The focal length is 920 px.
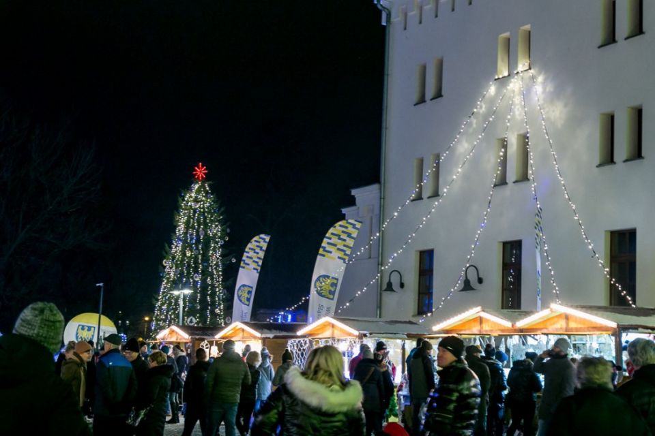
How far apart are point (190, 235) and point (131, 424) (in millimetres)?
34101

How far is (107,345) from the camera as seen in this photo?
9273mm

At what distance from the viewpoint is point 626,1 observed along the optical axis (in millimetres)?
21344

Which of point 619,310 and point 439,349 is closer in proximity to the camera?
point 439,349

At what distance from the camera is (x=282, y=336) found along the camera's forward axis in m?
24.7

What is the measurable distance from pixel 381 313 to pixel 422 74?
24.7 feet

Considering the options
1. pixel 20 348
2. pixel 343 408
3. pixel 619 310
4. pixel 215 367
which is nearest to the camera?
pixel 20 348

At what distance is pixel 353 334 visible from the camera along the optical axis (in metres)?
21.1

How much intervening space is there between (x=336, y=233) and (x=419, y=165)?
356cm

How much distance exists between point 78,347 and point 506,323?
9663mm

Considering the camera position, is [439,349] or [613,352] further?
[613,352]

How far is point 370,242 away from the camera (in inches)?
1176

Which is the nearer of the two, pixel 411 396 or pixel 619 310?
pixel 411 396

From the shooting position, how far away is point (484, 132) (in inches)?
995

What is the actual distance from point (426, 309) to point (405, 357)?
217 inches

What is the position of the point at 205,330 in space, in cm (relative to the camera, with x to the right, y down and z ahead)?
(-398, 369, 3011)

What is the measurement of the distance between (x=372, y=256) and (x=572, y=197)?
29.7ft

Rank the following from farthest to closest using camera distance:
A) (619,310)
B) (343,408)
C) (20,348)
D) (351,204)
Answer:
(351,204) → (619,310) → (343,408) → (20,348)

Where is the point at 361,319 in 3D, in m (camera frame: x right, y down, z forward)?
(0.83, 2.46, 22.28)

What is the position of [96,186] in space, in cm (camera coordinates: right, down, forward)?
(-961, -132, 3838)

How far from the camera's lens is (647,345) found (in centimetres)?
686

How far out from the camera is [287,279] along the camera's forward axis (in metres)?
57.1

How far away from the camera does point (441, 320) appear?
26.0 metres
